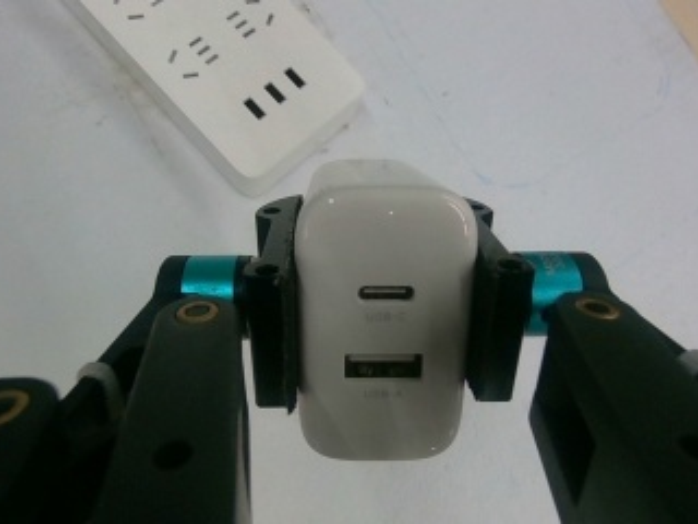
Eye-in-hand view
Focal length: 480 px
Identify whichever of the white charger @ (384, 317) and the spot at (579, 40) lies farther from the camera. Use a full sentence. In this photo, of the white charger @ (384, 317) and the spot at (579, 40), the more distant one is the spot at (579, 40).
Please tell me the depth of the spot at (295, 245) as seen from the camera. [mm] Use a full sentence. The distance from the camera to the spot at (295, 245) is 93 mm.
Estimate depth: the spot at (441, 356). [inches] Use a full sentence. Along the camera's viewing axis, the spot at (441, 356) is 3.8 in out.
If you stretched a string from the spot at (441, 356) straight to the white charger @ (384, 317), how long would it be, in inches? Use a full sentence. The spot at (441, 356) and the white charger @ (384, 317) sit about 0.6 in from each other.
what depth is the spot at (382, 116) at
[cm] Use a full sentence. The camera is separated from the spot at (382, 116) by 28.7 cm.
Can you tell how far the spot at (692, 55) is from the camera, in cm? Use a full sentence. Seen from the camera, the spot at (692, 55) lies at a depth of 34.8 cm.
